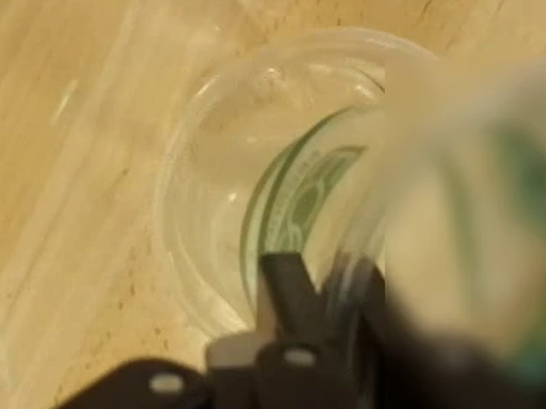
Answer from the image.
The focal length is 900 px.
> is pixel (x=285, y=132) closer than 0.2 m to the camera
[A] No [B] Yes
[A]
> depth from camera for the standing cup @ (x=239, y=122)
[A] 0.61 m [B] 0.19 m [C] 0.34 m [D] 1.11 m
[C]
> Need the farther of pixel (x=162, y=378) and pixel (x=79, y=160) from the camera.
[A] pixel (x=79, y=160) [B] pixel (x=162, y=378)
[A]
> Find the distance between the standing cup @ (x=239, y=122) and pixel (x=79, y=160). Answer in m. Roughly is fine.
0.06 m
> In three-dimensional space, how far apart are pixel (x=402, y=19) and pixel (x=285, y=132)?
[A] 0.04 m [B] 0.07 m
[B]
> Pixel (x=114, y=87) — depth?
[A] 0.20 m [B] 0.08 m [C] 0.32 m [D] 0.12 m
[C]
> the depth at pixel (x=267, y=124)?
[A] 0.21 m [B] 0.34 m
[B]
